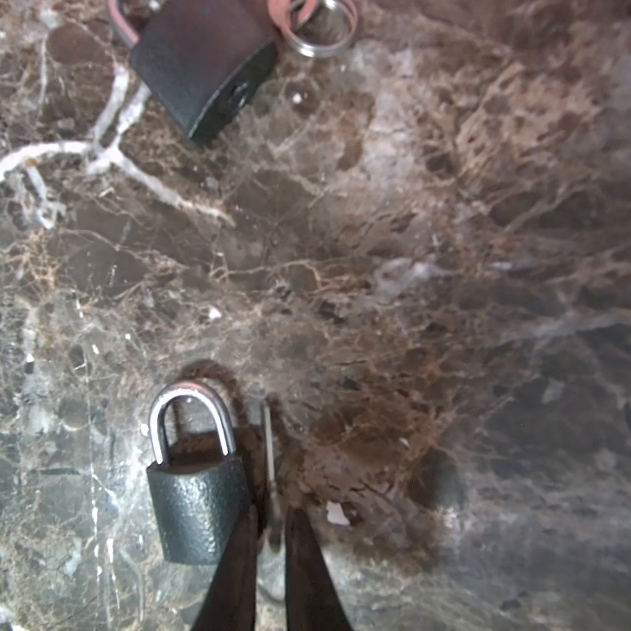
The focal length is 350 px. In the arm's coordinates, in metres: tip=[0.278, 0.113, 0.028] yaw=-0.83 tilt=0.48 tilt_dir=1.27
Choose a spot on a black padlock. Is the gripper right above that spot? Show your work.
Black padlock: at (199, 508)
Going straight down, the gripper lands at: (277, 496)
Gap right in the image ≈ -0.019 m
Gap up in the image ≈ 0.001 m
Image right, in the arm's axes = (cos(yaw), sin(yaw)) = (cos(-0.83), sin(-0.83)) = (0.675, -0.738)
Image up, in the arm's axes = (-sin(yaw), cos(yaw)) = (0.738, 0.675)
Move = gap right * image right + gap up * image up = -0.019 * (0.675, -0.738) + 0.001 * (0.738, 0.675) = (-0.012, 0.015) m
Goal = tip + move = (0.278, 0.113) + (-0.012, 0.015) = (0.266, 0.128) m
Length of the move = sqrt((-0.012)^2 + 0.015^2) = 0.019 m
Lined up (within 0.02 m)? 0.019 < 0.02, so yes
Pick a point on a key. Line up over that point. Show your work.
Key: at (267, 437)
Going straight down, the gripper lands at: (277, 496)
Gap right in the image ≈ -0.003 m
Gap up in the image ≈ 0.018 m
Image right, in the arm's axes = (cos(yaw), sin(yaw)) = (cos(-0.83), sin(-0.83)) = (0.675, -0.738)
Image up, in the arm's axes = (-sin(yaw), cos(yaw)) = (0.738, 0.675)
Move = gap right * image right + gap up * image up = -0.003 * (0.675, -0.738) + 0.018 * (0.738, 0.675) = (0.011, 0.014) m
Goal = tip + move = (0.278, 0.113) + (0.011, 0.014) = (0.289, 0.127) m
Length of the move = sqrt(0.011^2 + 0.014^2) = 0.018 m
Lined up before the move (within 0.02 m)? 0.018 < 0.02, so yes
